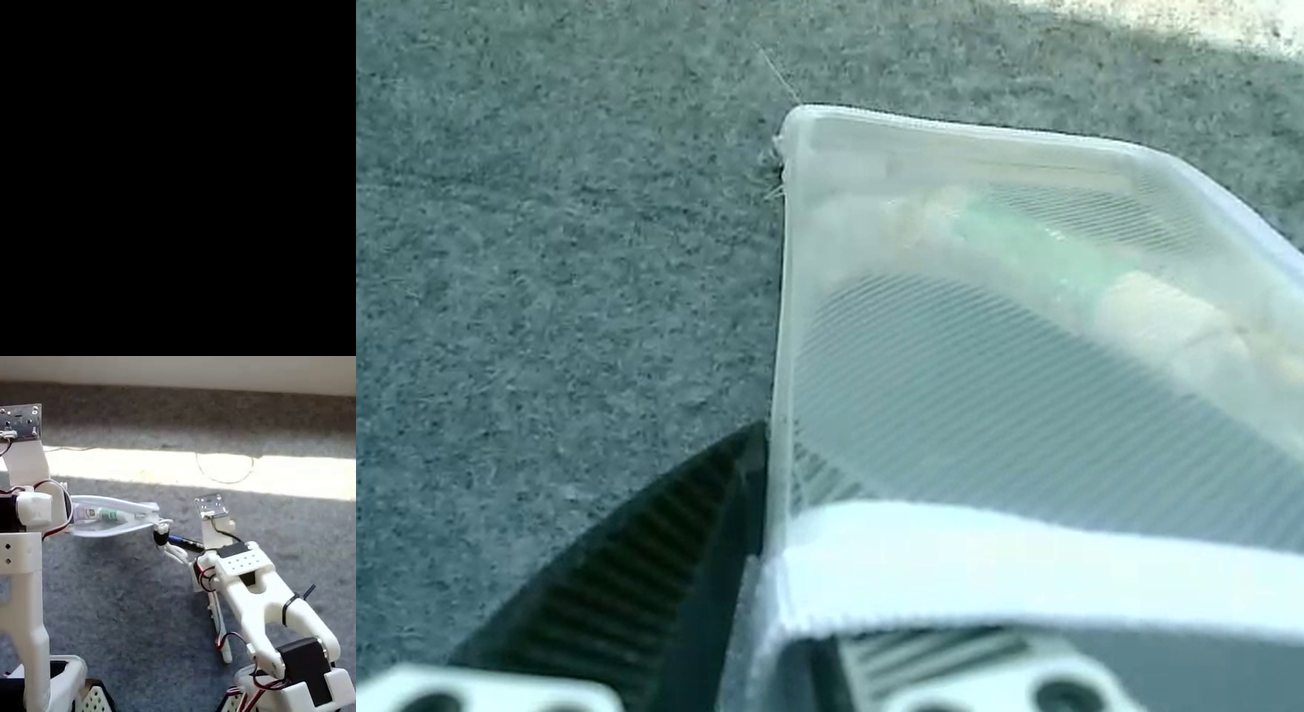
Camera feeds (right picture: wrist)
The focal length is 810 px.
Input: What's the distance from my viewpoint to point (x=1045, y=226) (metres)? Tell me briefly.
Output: I'd say 0.252 m.
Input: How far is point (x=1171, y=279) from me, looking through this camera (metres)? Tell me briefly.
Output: 0.246 m from the camera.
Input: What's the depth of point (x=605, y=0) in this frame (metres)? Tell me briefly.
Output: The camera is 0.267 m from point (x=605, y=0).
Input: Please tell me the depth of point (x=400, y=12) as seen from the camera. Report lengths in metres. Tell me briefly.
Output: Depth: 0.266 m.
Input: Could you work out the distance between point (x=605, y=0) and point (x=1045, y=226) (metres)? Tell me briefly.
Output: Straight line: 0.163 m.
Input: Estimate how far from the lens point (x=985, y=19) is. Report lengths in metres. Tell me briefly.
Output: 0.271 m from the camera.
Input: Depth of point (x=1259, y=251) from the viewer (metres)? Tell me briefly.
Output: Approximately 0.253 m.
